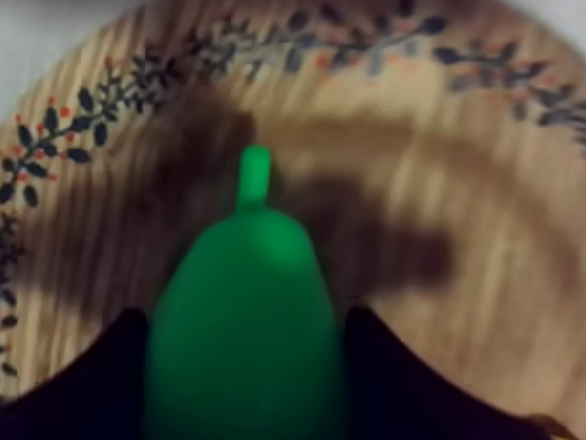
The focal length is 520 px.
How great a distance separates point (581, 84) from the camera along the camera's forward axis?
151mm

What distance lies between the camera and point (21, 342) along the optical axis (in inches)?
6.77

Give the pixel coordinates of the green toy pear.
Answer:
[244,339]

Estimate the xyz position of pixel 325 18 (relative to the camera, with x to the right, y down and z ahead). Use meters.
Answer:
(0.010, -0.060, 0.146)

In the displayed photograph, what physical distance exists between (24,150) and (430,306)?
0.491ft

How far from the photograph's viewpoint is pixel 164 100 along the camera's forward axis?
15.2 cm

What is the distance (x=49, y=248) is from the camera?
0.535ft

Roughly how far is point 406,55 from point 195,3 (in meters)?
0.066

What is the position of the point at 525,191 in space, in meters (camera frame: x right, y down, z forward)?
(0.080, -0.010, 0.166)

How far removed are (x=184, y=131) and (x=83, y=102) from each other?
0.111 feet

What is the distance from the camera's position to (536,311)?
18.1 cm

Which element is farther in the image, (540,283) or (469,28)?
(540,283)

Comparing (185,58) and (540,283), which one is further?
(540,283)

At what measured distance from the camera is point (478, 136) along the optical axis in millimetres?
160

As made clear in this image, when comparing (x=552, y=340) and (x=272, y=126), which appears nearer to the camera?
(x=272, y=126)

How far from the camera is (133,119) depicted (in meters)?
0.153

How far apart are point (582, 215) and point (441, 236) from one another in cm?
5.5

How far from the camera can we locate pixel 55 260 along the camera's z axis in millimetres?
165
